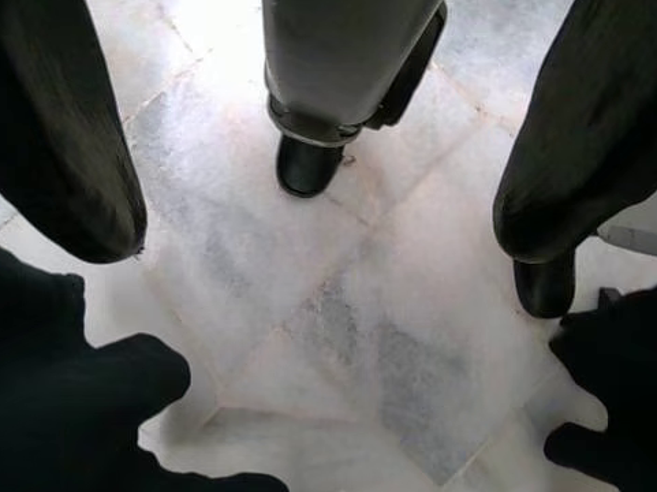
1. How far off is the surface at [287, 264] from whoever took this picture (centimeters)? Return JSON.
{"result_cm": 59.7}
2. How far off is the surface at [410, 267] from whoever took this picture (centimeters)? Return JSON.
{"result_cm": 61.3}
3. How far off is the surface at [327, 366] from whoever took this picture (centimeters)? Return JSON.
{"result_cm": 58.6}
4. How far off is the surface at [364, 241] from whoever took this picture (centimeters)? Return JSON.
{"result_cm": 61.1}
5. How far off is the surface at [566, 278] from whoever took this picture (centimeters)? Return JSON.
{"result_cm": 60.6}
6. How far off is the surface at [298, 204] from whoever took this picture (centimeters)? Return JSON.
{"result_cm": 60.9}
